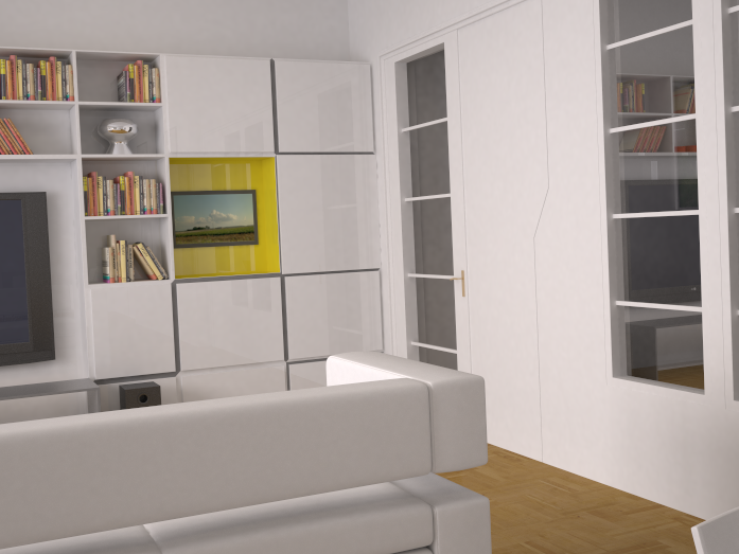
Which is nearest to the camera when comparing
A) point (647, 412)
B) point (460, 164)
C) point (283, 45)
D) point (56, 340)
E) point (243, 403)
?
point (243, 403)

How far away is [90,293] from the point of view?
594 cm

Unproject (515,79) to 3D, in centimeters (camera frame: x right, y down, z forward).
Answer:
(79, -106, 503)

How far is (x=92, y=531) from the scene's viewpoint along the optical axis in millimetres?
2256

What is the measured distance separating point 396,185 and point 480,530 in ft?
13.0

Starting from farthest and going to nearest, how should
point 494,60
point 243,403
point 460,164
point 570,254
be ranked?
point 460,164, point 494,60, point 570,254, point 243,403

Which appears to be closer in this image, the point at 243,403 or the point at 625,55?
the point at 243,403

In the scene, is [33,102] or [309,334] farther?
[309,334]

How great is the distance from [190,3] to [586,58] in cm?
319

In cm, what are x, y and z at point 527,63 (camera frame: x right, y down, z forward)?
(83, -113, 492)

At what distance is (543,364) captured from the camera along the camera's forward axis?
4960 millimetres

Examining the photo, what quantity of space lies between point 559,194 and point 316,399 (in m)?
2.62

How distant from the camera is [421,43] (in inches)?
234

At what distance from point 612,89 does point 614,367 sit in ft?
4.31

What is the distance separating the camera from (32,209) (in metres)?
5.98

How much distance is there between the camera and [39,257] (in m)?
6.00

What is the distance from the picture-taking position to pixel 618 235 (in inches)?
173

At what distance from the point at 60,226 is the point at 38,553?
4.10 meters

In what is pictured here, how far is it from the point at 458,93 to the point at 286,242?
5.38 ft

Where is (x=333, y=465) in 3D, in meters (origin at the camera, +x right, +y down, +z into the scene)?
(-0.09, 0.50, 2.50)

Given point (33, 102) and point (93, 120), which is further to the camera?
point (93, 120)

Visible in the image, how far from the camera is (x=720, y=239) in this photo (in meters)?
3.76

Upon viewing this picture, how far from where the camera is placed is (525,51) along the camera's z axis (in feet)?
16.2
